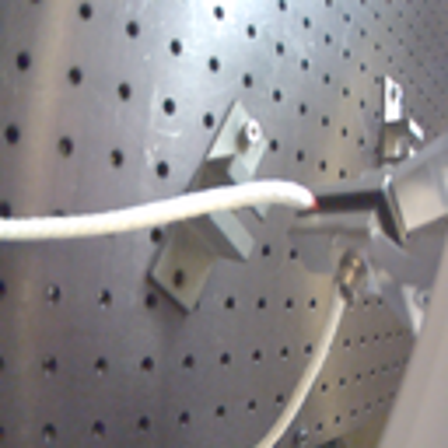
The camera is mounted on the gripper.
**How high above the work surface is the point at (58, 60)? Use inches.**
0.0 inches.

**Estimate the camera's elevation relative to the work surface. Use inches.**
6.4 inches.

